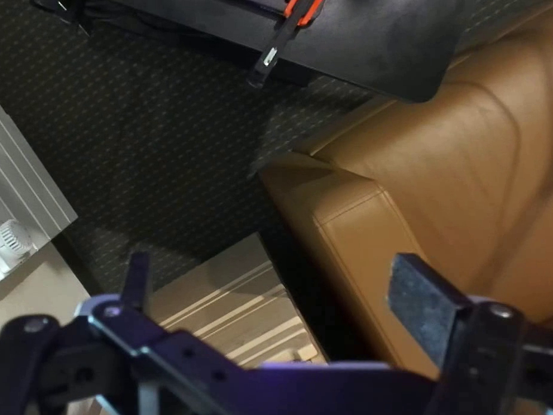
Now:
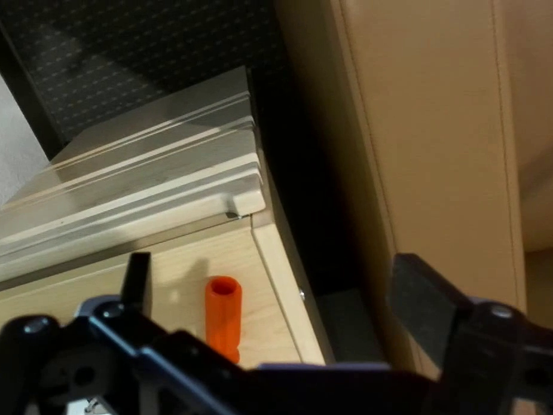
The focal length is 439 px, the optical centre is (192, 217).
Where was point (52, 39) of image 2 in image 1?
[105, 237]
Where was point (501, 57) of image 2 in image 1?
[418, 252]
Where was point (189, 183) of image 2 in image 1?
[262, 343]
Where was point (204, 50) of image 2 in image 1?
[221, 224]
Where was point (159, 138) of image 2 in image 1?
[218, 307]
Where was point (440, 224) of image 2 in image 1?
hidden
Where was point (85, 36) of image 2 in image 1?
[130, 231]
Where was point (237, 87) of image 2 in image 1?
[259, 256]
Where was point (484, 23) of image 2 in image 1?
[403, 240]
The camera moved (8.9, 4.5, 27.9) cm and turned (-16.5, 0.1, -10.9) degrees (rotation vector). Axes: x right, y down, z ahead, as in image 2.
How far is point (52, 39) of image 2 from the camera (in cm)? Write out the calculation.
Same point in image 1: (105, 237)
Lens distortion: small
Corrected for the turn = (105, 237) rotated by (16.5, -0.1, 10.9) degrees = (111, 91)
Parallax in x = 111 - 52 = 59 px
Pixels from centre = 111 - 192 = -81 px
Depth = (focal length · move right - pixels from centre · move ahead) / parallax = (439 · 8.9 - (-81) · 27.9) / 59 = (3907.1 - (-2259.9)) / 59 = 6167 / 59 = 104.5 cm
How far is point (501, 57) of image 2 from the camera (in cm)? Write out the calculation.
Same point in image 1: (418, 252)
Lens distortion: small
Corrected for the turn = (418, 252) rotated by (16.5, -0.1, 10.9) degrees = (419, 168)
Parallax in y = 168 - 57 = 111 px
Pixels from centre = 168 - 217 = -49 px
Depth = (focal length · move down - pixels from centre · move ahead) / parallax = (439 · 4.5 - (-49) · 27.9) / 111 = (1975.5 - (-1367.1)) / 111 = 3342.6 / 111 = 30.1 cm
